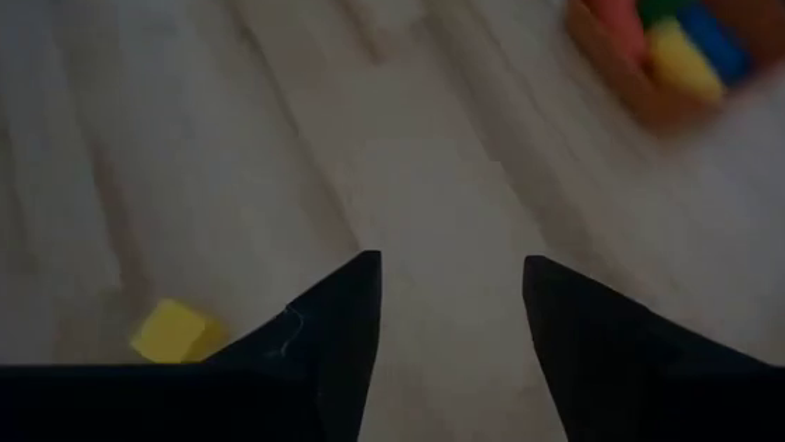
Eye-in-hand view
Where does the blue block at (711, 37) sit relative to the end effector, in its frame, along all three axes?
19.9 cm right, 4.6 cm up, 24.4 cm forward
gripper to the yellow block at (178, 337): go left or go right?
left
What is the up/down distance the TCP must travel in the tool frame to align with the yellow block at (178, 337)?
9.8 cm down
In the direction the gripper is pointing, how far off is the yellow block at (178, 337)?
9.9 cm
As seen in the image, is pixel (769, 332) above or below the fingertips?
below
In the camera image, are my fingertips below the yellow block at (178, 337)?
no
